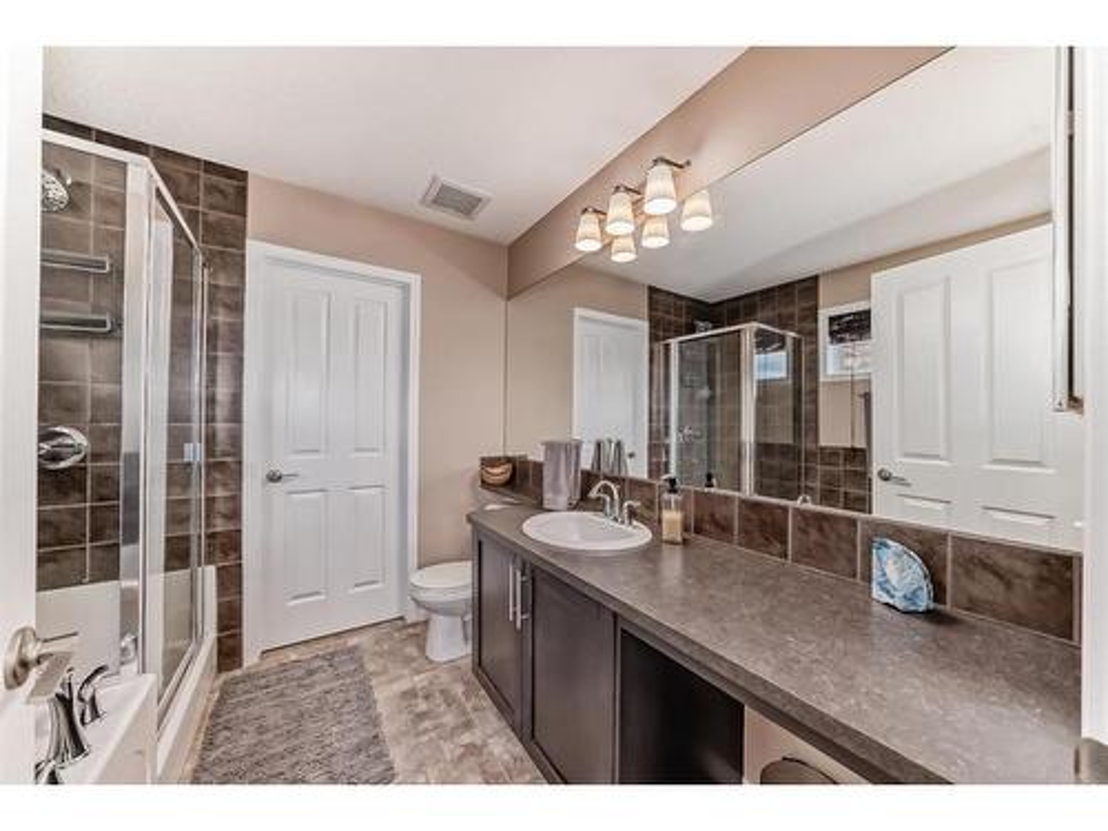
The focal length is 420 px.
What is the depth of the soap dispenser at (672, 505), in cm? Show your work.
Opposite edges: (670, 474), (672, 544)
Real size ≈ 24.7 cm
Apparent size = √((672 - 670)² + (544 - 474)²) = 70 px
Distance from the camera = focal length × real size / apparent size = 420 × 24.7 / 70 = 148.2 cm
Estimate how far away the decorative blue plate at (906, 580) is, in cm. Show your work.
Opposite edges: (900, 542), (901, 612)
Real size ≈ 15.9 cm
Apparent size = √((901 - 900)² + (612 - 542)²) = 70 px
Distance from the camera = focal length × real size / apparent size = 420 × 15.9 / 70 = 95.4 cm
